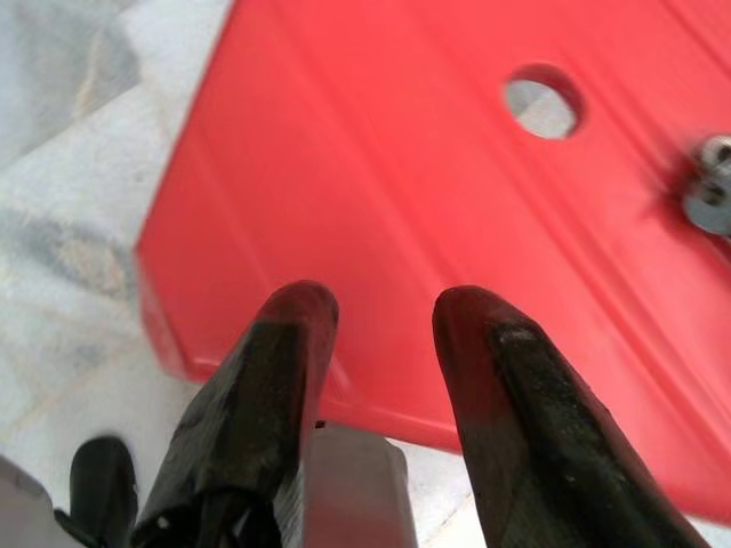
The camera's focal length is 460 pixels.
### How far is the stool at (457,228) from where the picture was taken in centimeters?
16.8 cm

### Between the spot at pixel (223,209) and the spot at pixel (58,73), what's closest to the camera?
the spot at pixel (223,209)

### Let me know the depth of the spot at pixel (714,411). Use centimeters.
15.2 cm

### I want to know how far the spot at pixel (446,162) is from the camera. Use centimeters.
17.4 cm

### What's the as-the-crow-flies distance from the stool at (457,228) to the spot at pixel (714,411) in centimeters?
10.4 cm

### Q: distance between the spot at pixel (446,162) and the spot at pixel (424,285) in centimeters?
4.9 cm

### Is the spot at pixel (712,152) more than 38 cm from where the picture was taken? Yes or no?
no

